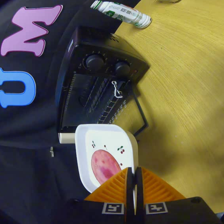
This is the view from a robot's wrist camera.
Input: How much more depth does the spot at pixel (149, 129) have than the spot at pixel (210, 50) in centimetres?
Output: 15.6 cm.
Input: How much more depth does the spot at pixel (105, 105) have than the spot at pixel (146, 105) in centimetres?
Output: 5.5 cm.
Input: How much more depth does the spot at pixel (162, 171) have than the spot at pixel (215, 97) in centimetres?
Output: 10.9 cm.
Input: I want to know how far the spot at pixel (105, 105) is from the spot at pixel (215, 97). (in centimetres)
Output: 28.7 cm.
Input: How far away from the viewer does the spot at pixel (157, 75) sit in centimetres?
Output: 29.0 cm.
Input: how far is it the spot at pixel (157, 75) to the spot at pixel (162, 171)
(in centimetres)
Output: 27.8 cm.
